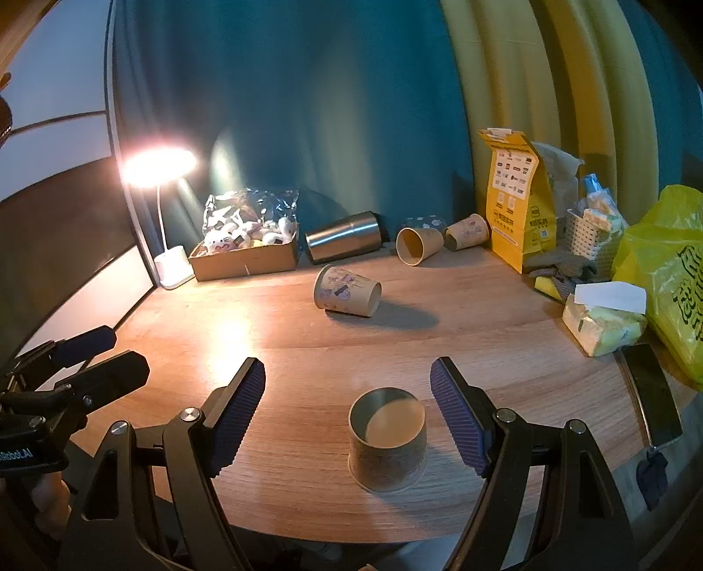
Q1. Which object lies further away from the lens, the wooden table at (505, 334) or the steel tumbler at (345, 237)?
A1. steel tumbler

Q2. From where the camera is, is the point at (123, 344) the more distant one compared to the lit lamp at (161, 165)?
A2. No.

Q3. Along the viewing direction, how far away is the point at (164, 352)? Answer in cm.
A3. 36.8

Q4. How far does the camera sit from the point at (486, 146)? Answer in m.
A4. 0.494

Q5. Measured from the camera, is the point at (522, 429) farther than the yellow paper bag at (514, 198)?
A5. No.

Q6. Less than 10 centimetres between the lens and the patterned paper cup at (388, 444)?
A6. No.

